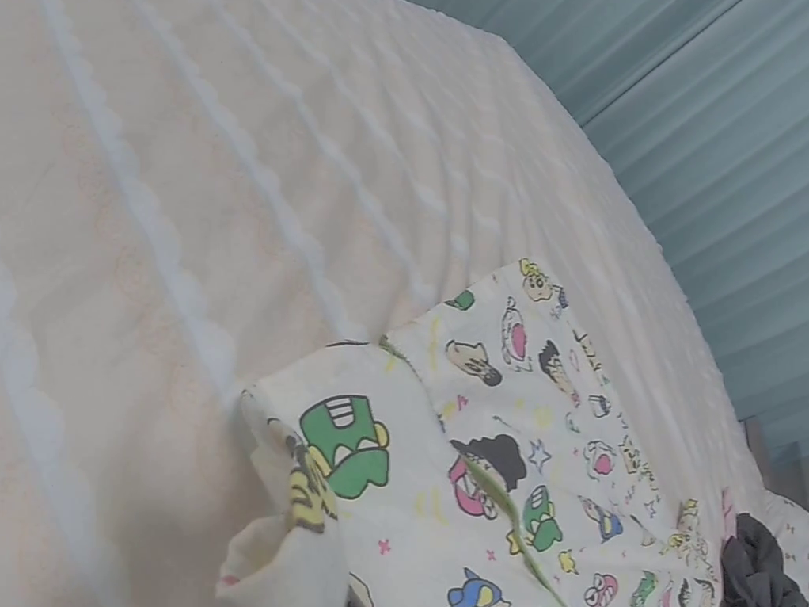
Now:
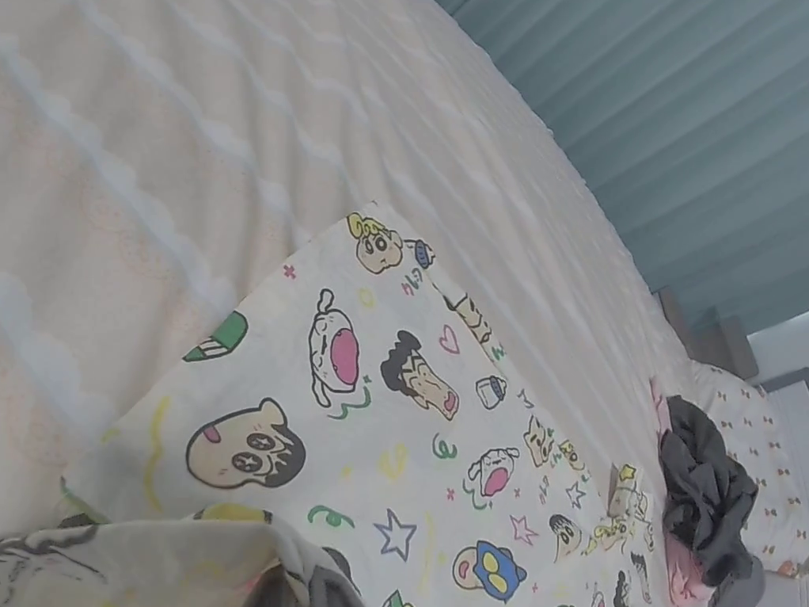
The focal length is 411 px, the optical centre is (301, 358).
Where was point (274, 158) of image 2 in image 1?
[458, 219]
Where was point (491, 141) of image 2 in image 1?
[607, 244]
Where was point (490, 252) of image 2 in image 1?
[597, 329]
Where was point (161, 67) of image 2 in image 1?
[389, 139]
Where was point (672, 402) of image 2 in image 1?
[740, 517]
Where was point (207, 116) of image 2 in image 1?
[418, 180]
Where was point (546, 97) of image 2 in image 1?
[659, 214]
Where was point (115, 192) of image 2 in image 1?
[369, 213]
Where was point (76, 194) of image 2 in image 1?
[347, 206]
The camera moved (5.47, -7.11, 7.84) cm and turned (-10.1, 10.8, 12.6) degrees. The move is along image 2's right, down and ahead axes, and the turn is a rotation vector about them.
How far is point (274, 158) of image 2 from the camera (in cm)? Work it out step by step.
Same point in image 1: (458, 219)
Lens distortion: too large to triangulate
Estimated depth ≈ 23.8 cm
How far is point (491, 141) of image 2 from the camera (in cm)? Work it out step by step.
Same point in image 1: (607, 244)
Lens distortion: too large to triangulate
Estimated depth ≈ 51.8 cm
